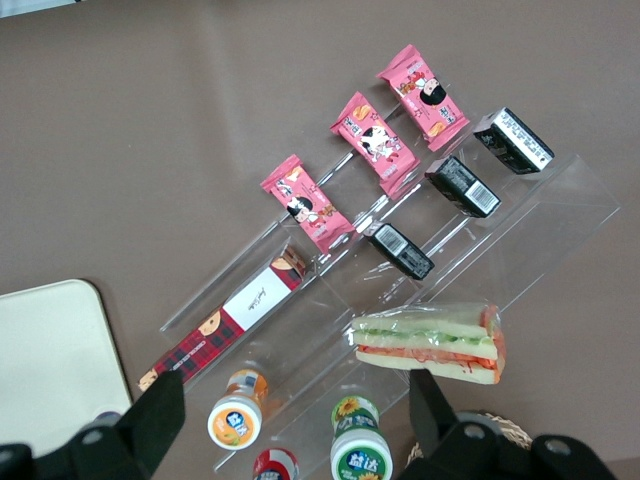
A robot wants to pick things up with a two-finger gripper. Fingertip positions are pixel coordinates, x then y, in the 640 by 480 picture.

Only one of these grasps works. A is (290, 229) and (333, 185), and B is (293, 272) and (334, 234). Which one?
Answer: A

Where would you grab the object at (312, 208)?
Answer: [[289, 222], [329, 187]]

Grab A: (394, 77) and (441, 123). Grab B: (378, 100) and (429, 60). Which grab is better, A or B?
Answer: B

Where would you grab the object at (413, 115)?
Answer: [[395, 123], [446, 86]]

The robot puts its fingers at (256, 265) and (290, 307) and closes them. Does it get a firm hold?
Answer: No

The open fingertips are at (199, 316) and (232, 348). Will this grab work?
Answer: Yes

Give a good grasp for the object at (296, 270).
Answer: [[209, 298], [255, 343]]

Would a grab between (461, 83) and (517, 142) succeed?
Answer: No

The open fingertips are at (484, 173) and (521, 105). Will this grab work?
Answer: Yes

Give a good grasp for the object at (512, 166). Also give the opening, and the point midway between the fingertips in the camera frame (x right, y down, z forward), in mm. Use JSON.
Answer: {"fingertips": [[485, 169], [532, 120]], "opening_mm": 74, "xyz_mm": [203, -105, 421]}

